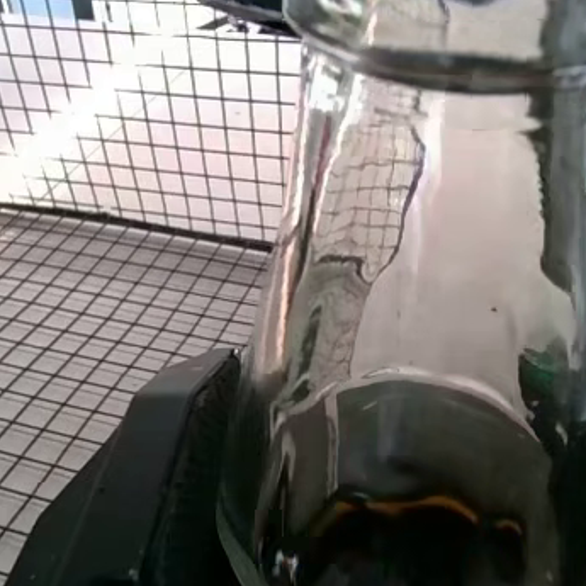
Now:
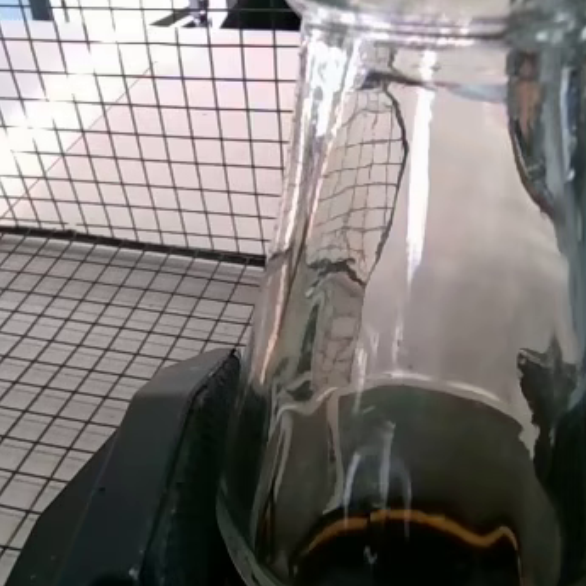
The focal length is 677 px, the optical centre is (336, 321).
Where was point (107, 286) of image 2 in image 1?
[137, 266]
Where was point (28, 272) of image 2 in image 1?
[63, 250]
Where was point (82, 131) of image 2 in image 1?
[121, 118]
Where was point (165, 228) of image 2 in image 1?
[195, 214]
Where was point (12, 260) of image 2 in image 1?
[49, 238]
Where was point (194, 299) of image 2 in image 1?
[219, 282]
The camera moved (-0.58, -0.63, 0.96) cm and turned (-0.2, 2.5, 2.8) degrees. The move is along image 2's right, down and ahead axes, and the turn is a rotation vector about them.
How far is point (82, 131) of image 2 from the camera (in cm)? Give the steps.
Match in image 1: (121, 118)
Lens distortion: small
Corrected for the turn = (121, 118) rotated by (0.2, -2.5, -2.8) degrees = (78, 124)
Parallax in y = 124 - 131 = -7 px, too small to triangulate
Depth ≈ 41.8 cm
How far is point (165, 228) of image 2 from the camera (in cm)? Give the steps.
Match in image 1: (195, 214)
Lens distortion: small
Corrected for the turn = (195, 214) rotated by (0.2, -2.5, -2.8) degrees = (159, 218)
Parallax in y = 218 - 228 = -10 px
Pixels from centre = 218 - 321 = -103 px
Depth = (focal length · move down - pixels from centre · move ahead) / parallax = (677 · (-0.63) - (-103) · 0.96) / (-10) = (-426.51 - (-98.88)) / (-10) = -327.63 / (-10) = 32.8 cm
